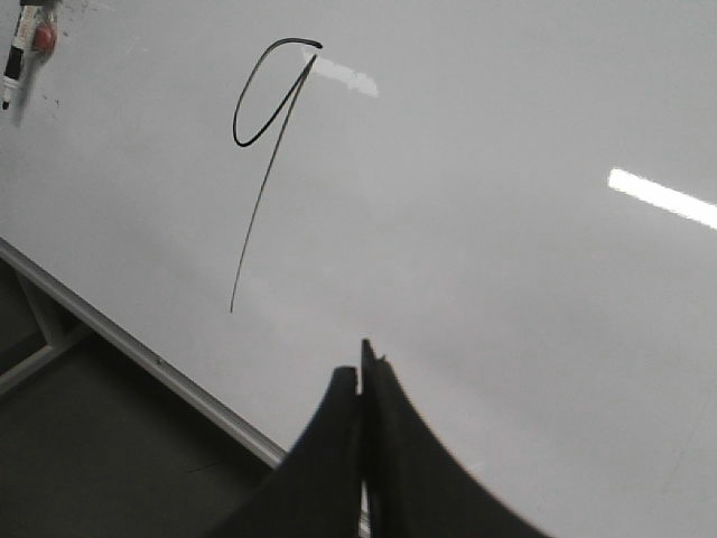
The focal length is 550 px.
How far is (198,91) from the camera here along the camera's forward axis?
1.462ft

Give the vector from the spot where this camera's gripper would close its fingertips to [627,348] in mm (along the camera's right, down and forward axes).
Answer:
(150, 19, 194)

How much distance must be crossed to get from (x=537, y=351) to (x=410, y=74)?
0.194 metres

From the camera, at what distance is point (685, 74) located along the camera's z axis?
0.971 ft

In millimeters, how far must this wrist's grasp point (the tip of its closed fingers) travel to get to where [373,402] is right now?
23

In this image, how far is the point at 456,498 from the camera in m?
0.068

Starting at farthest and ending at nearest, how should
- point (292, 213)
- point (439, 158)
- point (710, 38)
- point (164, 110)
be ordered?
point (164, 110) > point (292, 213) > point (439, 158) > point (710, 38)

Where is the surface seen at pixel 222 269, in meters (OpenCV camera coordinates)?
(-0.106, 0.011, 0.442)

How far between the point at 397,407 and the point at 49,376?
1.266 meters

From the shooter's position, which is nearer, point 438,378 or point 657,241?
point 657,241

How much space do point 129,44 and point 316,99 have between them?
195 mm

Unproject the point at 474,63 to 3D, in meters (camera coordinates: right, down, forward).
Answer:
(0.075, -0.120, 0.347)

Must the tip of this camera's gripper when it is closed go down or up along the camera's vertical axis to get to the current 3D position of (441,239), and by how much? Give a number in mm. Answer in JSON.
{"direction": "up", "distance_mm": 43}

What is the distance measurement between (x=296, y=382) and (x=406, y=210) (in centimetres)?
15.5

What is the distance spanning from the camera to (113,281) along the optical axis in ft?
1.638

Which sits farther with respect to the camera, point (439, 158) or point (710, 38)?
point (439, 158)

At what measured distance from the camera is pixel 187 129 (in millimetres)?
452

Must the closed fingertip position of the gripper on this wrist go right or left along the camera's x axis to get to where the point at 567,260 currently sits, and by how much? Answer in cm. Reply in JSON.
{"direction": "right", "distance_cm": 12.1}

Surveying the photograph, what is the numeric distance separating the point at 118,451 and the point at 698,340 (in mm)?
1041

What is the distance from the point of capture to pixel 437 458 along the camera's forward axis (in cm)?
7.8

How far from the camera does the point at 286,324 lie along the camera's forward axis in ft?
1.365

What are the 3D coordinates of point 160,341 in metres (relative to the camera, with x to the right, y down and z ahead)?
(-0.167, 0.073, 0.477)

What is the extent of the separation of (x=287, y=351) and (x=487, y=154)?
20.4 cm

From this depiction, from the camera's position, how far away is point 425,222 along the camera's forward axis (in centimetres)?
36.3

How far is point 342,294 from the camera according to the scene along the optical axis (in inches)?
15.47

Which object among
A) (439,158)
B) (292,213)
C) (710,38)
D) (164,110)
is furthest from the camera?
(164,110)

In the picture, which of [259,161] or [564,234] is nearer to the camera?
[564,234]
